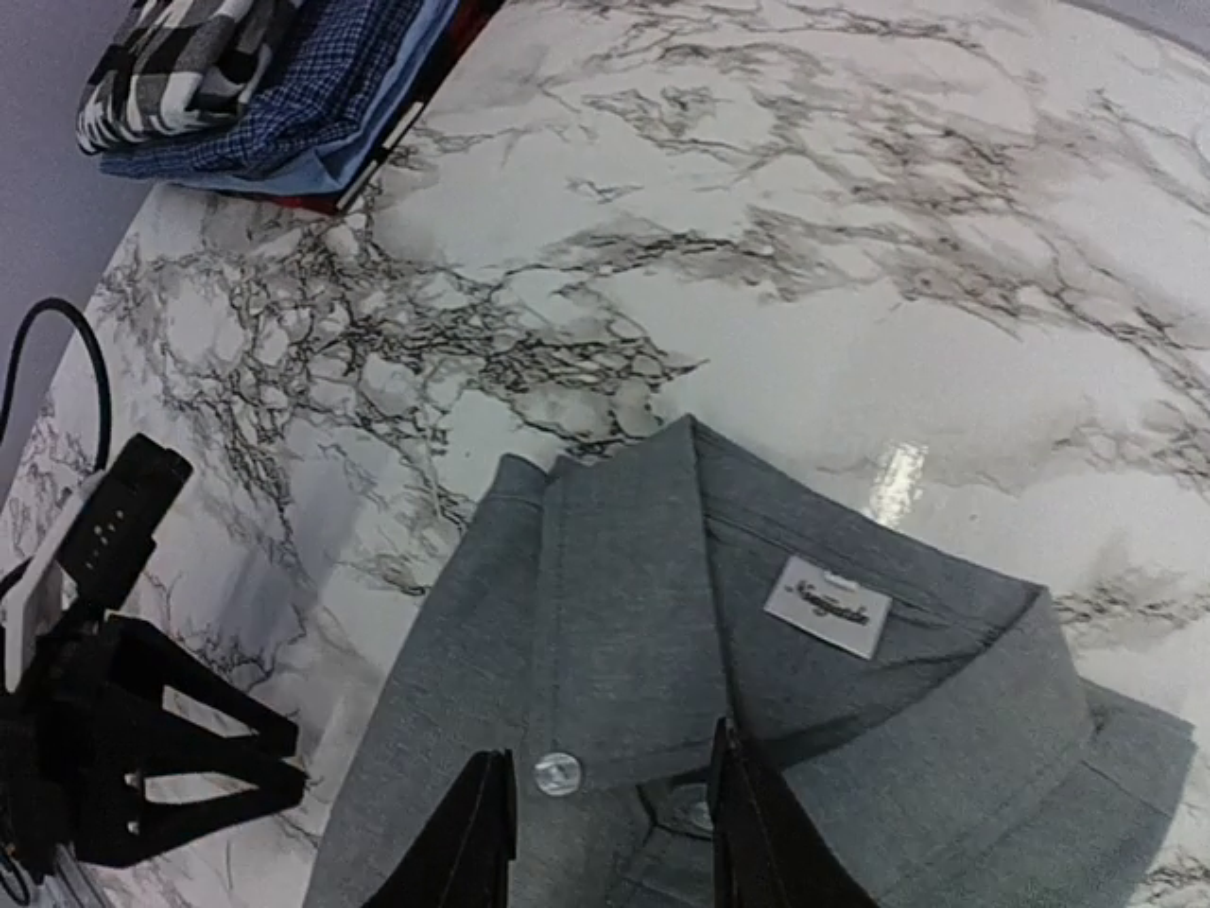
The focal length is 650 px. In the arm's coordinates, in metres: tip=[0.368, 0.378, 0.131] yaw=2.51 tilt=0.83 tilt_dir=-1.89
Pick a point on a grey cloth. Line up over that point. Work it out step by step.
Grey cloth: at (965, 774)
Spot straight below the gripper: (674, 735)
Gap right in the image ≈ 0.075 m
Gap up in the image ≈ -0.018 m
Image right, in the arm's axes = (cos(yaw), sin(yaw)) = (cos(2.51), sin(2.51)) = (-0.807, 0.590)
Image up, in the arm's axes = (-sin(yaw), cos(yaw)) = (-0.590, -0.807)
Move = gap right × image right + gap up × image up = 0.075 × (-0.807, 0.590) + (-0.018) × (-0.590, -0.807) = (-0.050, 0.059) m
Target = tip + move = (0.368, 0.378) + (-0.050, 0.059) = (0.318, 0.437) m
Length of the move = √((-0.050)² + 0.059²) = 0.077 m
Already lined up (within 0.02 m)? 0.077 ≥ 0.02, so no
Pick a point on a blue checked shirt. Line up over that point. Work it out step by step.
Blue checked shirt: at (316, 93)
Spot straight below the gripper: (674, 735)
Gap right in the image ≈ -0.168 m
Gap up in the image ≈ 0.287 m
Image right, in the arm's axes = (cos(yaw), sin(yaw)) = (cos(2.51), sin(2.51)) = (-0.807, 0.590)
Image up, in the arm's axes = (-sin(yaw), cos(yaw)) = (-0.590, -0.807)
Move = gap right × image right + gap up × image up = -0.168 × (-0.807, 0.590) + 0.287 × (-0.590, -0.807) = (-0.034, -0.331) m
Target = tip + move = (0.368, 0.378) + (-0.034, -0.331) = (0.334, 0.047) m
Length of the move = √((-0.034)² + (-0.331)²) = 0.333 m
Already lined up (within 0.02 m)? 0.333 ≥ 0.02, so no
